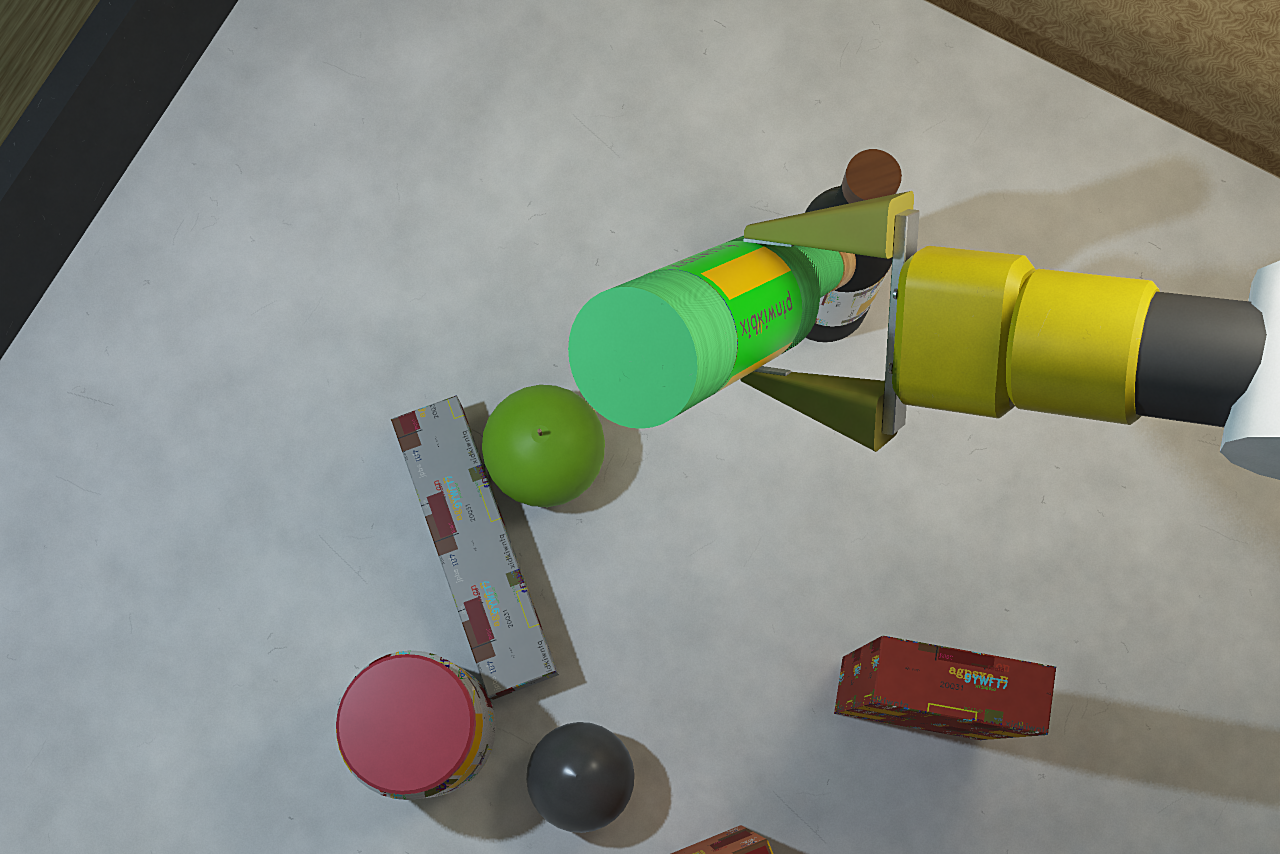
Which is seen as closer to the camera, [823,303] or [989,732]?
[989,732]

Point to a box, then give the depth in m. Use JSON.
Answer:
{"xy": [945, 690], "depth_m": 0.848}

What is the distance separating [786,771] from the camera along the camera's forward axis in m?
1.007

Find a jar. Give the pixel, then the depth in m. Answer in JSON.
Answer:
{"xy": [415, 726], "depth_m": 0.903}

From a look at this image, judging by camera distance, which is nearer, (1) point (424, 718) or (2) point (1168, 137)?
(1) point (424, 718)

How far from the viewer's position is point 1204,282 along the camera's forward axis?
107.6cm

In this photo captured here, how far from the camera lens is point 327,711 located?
101.5 centimetres

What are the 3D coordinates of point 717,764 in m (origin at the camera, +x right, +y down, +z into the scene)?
(0.049, 0.215, 1.008)

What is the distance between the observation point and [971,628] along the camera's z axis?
3.368 ft

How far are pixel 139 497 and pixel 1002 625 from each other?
1.878 ft

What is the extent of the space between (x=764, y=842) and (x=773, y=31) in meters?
0.585

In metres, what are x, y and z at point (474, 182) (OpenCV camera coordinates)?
(-0.114, -0.169, 1.091)

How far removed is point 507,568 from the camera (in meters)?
0.996

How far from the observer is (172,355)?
1.064 metres

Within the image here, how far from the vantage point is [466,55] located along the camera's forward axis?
1110 millimetres

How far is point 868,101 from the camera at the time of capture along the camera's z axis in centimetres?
110.4

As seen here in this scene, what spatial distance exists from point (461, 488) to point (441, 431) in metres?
0.040

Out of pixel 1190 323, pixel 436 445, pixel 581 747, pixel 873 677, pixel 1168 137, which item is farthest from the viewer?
pixel 1168 137

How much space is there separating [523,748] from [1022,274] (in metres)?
0.492
